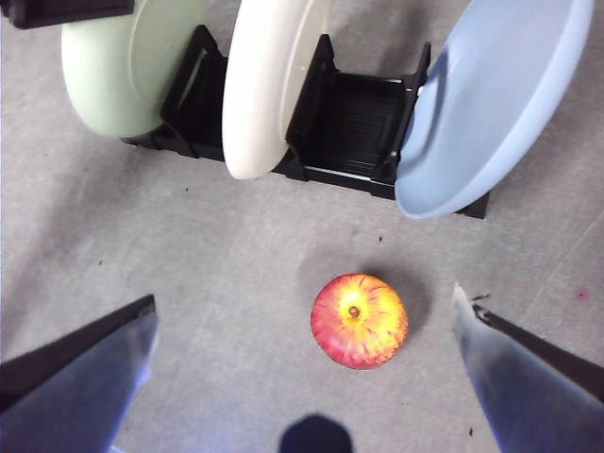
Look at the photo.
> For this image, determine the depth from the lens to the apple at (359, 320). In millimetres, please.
308mm
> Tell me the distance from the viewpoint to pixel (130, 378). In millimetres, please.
102mm
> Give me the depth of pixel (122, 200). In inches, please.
18.9in
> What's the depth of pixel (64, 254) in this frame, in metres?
0.479m
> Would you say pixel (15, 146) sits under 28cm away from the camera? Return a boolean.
false
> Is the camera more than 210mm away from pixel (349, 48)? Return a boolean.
true
